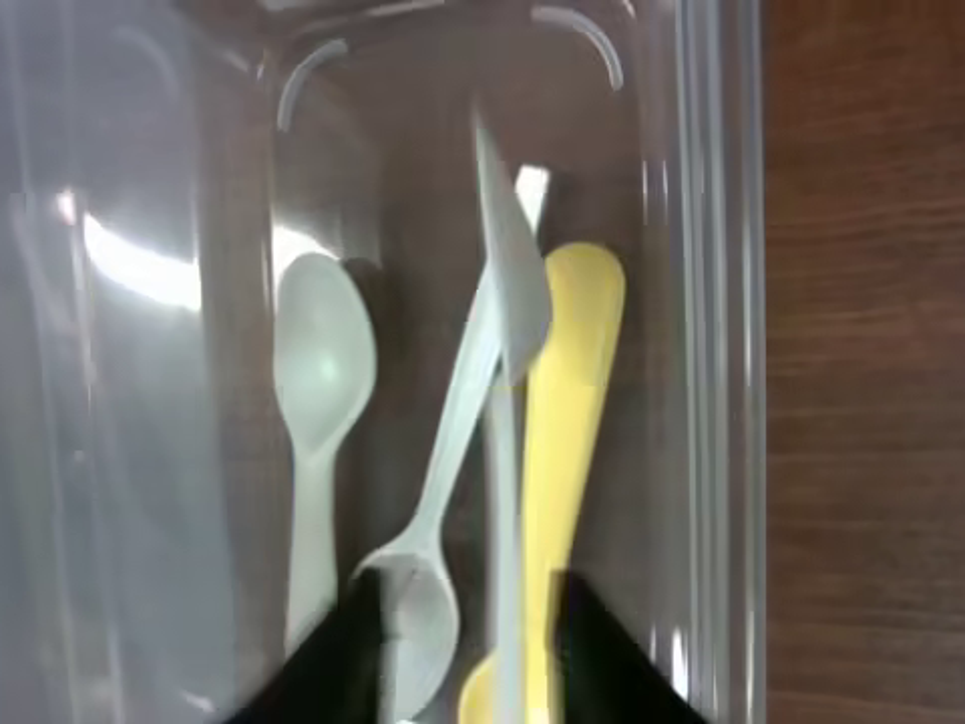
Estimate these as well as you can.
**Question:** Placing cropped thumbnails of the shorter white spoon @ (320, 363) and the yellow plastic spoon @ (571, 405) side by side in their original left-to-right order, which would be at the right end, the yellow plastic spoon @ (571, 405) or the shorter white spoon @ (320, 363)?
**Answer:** the yellow plastic spoon

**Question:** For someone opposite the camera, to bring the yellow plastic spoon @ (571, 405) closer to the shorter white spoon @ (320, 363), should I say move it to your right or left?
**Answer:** right

